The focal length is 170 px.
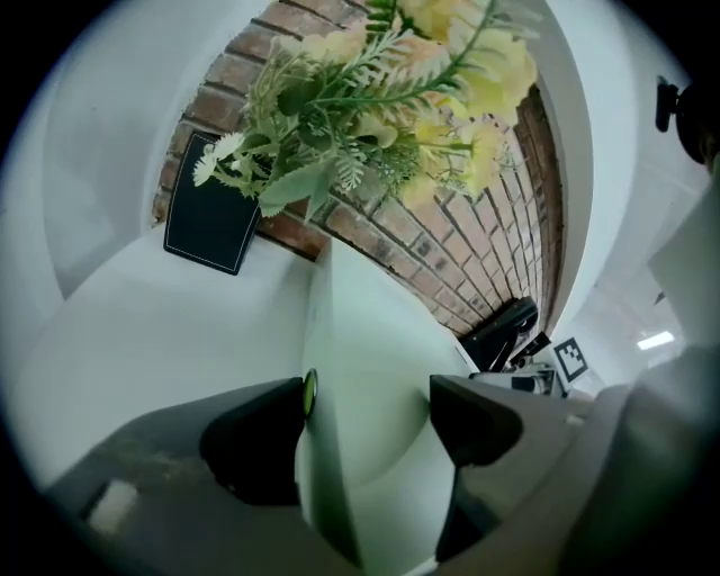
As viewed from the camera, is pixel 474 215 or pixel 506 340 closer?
pixel 474 215

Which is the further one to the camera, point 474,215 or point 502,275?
point 502,275

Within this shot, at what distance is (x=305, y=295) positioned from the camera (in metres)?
0.227

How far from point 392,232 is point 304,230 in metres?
0.163

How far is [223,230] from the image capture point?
12.8 centimetres

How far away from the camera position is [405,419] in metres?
0.071

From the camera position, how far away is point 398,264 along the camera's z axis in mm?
370

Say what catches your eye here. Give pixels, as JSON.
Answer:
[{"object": "black holder", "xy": [210, 207]}]

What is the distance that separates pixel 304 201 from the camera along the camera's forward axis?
9.58 inches

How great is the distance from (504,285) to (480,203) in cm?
41.5

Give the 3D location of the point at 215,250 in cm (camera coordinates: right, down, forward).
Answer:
(-14.7, -4.1, 13.6)

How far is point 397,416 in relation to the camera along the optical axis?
6.9 cm

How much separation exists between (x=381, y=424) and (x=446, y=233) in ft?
1.271

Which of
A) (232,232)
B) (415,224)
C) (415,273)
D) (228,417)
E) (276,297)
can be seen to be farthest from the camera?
(415,273)

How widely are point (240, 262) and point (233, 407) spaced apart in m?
0.159

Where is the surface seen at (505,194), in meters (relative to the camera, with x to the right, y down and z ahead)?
(0.361, -0.246, 0.320)

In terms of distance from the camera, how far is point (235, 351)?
0.113 metres

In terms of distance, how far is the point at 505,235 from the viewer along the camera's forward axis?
40.4cm
